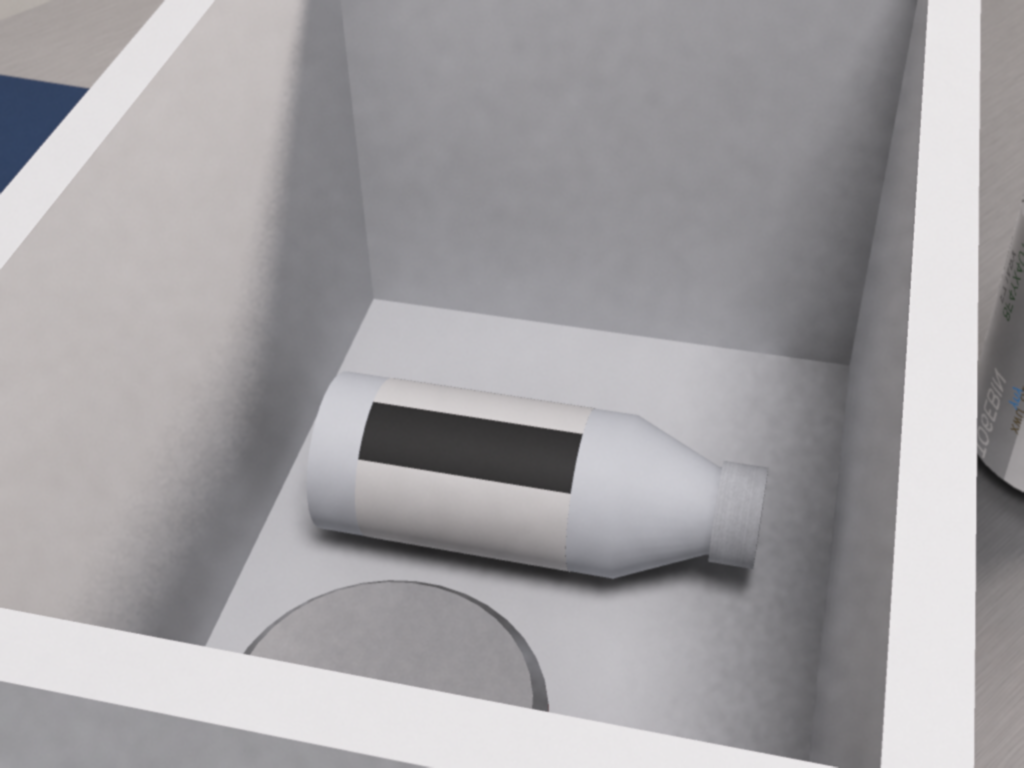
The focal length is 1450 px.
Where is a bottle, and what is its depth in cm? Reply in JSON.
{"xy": [523, 480], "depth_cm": 41.2}
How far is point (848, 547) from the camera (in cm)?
35.4
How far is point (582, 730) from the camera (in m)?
0.206
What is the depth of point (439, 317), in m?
0.532
